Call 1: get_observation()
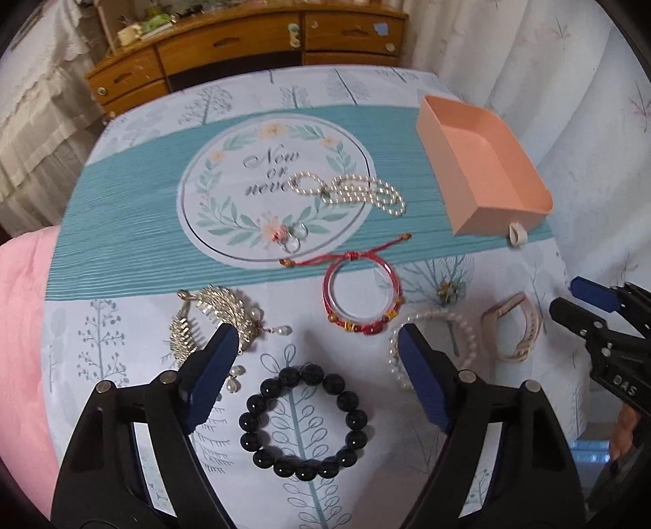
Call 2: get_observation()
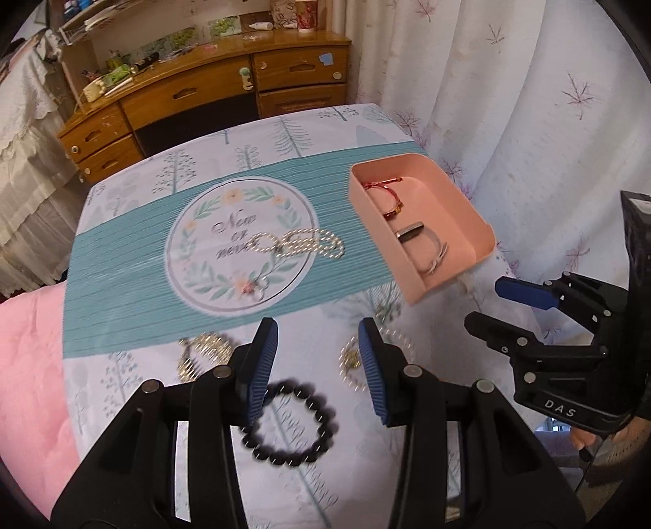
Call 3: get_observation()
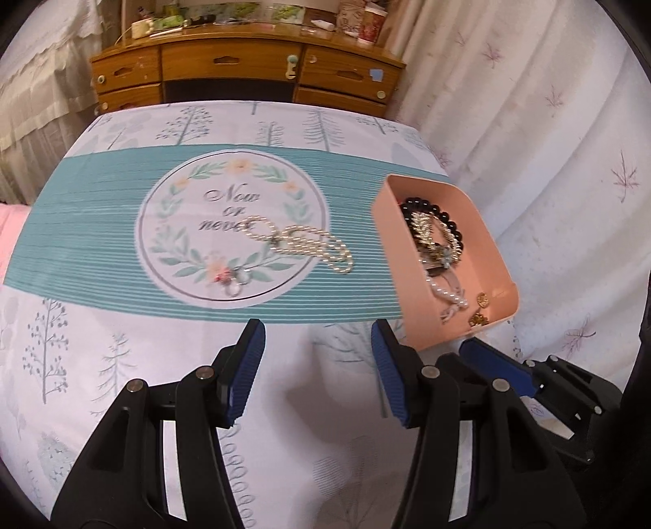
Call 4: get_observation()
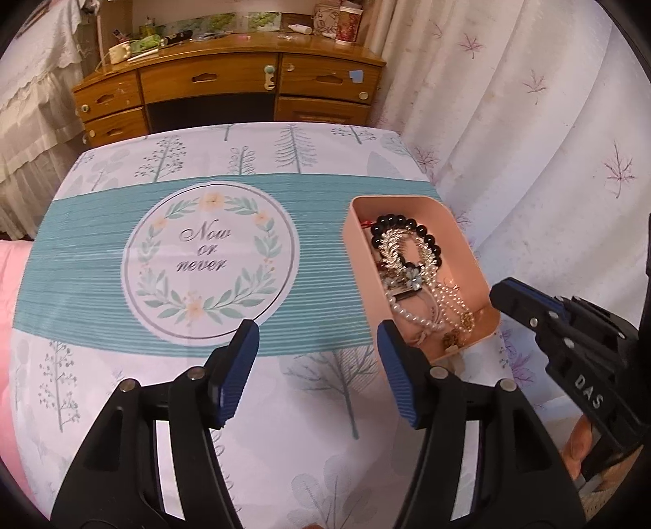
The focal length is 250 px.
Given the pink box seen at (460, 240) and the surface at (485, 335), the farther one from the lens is the pink box seen at (460, 240).
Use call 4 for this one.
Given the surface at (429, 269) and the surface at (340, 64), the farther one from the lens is the surface at (340, 64).
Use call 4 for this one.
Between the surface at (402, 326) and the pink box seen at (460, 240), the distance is 120 mm.
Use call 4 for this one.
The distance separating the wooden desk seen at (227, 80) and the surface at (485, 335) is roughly 921 mm.
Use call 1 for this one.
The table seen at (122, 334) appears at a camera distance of 166 mm.
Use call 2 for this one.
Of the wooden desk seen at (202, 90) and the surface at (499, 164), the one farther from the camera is the wooden desk seen at (202, 90).
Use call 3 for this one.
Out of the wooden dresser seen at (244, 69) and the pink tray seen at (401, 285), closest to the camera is the pink tray.
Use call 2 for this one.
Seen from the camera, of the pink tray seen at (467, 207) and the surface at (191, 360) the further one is the pink tray seen at (467, 207).
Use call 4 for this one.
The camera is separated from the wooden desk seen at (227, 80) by 639 mm.
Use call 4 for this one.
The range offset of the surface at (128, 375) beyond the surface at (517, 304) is 46 mm.
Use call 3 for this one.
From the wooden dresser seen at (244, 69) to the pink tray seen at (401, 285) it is 838 mm.
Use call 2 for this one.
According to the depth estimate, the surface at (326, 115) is 442 mm from the camera.
